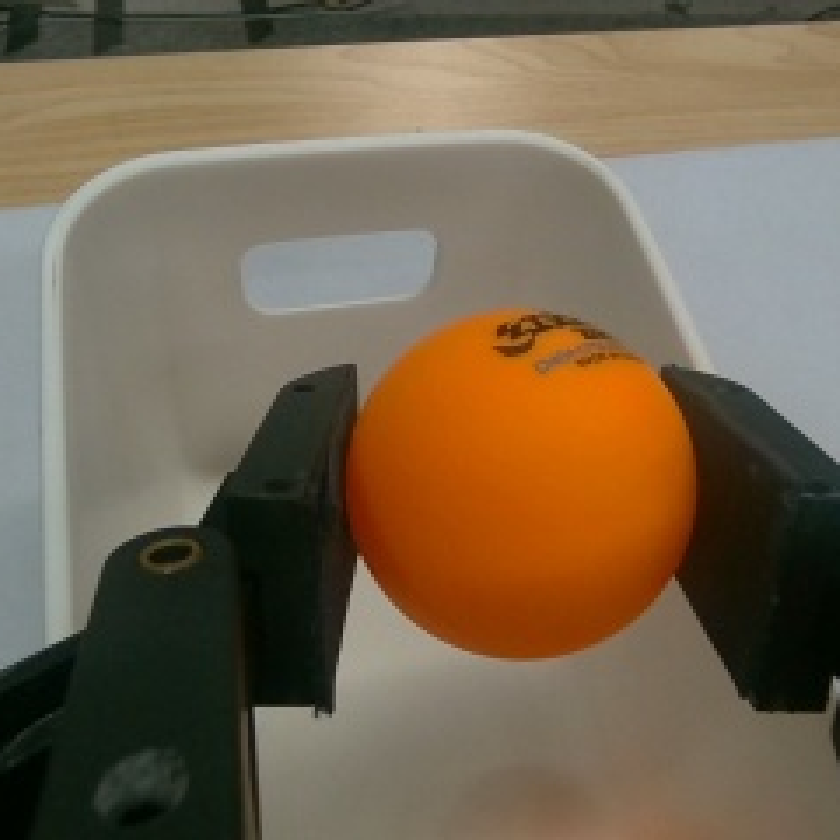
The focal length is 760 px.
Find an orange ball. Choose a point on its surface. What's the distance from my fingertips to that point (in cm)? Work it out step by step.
Where the fingertips would meet: at (499, 463), depth ≈ 11.2 cm
Orange ball: at (519, 449), depth ≈ 7.7 cm
Forward = object depth - fingertip depth = 7.7 - 11.2 = -3.5 cm
Right of the fingertips ≈ -0.1 cm
Down from the fingertips ≈ -0.3 cm
Straight-line distance = √(forward² + right² + down²) = √((-3.5)² + (-0.1)² + (-0.3)²) = 3.5 cm
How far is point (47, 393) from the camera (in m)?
0.10
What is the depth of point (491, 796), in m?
0.17
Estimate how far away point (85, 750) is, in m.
0.05
